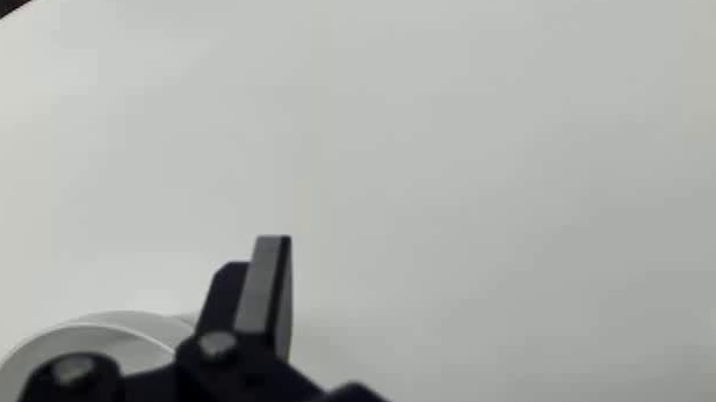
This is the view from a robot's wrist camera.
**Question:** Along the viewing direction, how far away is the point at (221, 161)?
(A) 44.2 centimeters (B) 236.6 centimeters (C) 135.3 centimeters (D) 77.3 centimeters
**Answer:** (A) 44.2 centimeters

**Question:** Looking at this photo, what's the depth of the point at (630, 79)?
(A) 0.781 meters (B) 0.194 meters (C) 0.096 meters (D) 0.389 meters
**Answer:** (D) 0.389 meters

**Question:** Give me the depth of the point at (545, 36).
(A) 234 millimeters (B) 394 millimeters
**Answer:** (B) 394 millimeters

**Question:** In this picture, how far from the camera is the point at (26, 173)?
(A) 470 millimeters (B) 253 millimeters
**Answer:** (A) 470 millimeters

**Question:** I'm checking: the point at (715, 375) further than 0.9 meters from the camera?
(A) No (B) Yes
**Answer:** (A) No

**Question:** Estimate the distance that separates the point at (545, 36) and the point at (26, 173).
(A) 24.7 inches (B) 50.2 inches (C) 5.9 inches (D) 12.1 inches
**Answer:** (D) 12.1 inches

